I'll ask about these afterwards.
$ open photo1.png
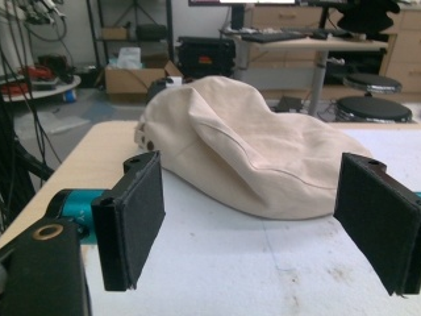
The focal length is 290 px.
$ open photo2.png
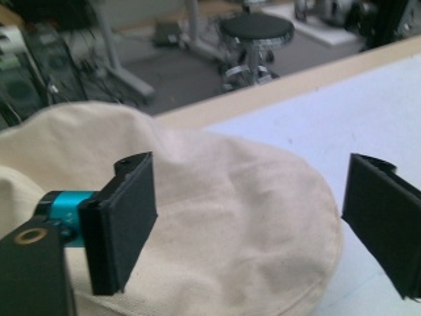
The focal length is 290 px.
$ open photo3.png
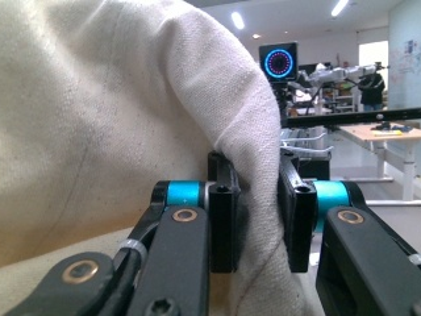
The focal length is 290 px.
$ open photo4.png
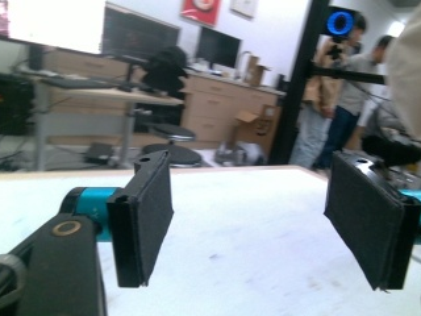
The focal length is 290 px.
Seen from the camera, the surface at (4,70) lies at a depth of 2.70 m.
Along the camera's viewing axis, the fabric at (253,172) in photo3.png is 0.09 m out.
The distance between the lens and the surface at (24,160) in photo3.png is 0.14 m.
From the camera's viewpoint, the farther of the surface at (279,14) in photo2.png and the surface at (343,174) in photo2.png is the surface at (279,14) in photo2.png.
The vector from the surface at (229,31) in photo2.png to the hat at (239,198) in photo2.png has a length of 1.12 m.
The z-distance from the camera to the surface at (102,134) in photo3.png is 0.14 m.
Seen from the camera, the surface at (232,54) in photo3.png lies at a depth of 0.11 m.
